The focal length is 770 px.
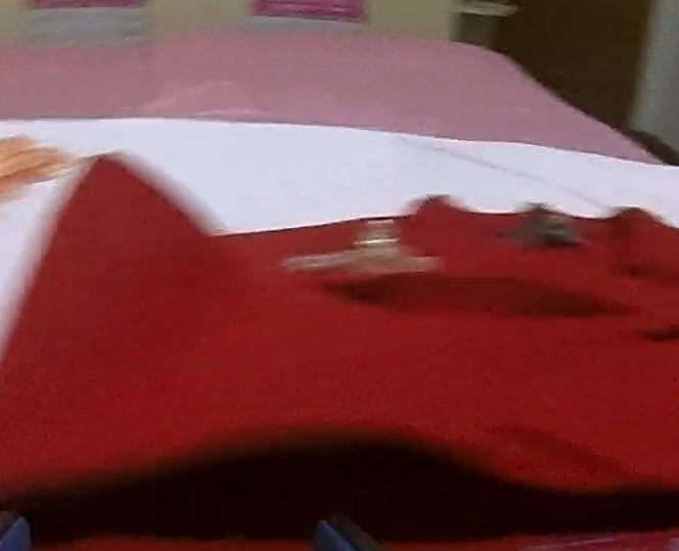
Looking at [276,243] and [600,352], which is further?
[276,243]

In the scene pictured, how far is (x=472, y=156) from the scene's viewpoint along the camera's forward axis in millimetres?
494

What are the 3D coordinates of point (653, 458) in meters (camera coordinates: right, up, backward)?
(0.095, -0.050, -0.211)

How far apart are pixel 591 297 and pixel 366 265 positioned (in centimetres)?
9.2

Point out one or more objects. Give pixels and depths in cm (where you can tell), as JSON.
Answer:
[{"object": "pink bedspread", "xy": [222, 80], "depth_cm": 149.8}, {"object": "red garment", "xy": [426, 376]}]

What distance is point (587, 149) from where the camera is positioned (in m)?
1.40

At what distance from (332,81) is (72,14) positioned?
133.2 cm

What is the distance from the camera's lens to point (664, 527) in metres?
0.21

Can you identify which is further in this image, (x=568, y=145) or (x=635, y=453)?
(x=568, y=145)

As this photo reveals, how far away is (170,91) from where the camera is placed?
4.758 feet

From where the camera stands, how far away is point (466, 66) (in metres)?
1.88

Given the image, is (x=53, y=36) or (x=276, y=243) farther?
(x=53, y=36)

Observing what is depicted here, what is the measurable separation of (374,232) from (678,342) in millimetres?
143

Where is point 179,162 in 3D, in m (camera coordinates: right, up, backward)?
(-0.088, 0.064, -0.423)

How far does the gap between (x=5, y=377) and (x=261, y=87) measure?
1.33 metres

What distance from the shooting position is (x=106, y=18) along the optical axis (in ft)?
8.09

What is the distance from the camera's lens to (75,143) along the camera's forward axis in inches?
16.90

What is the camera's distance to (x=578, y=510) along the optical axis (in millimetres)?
205
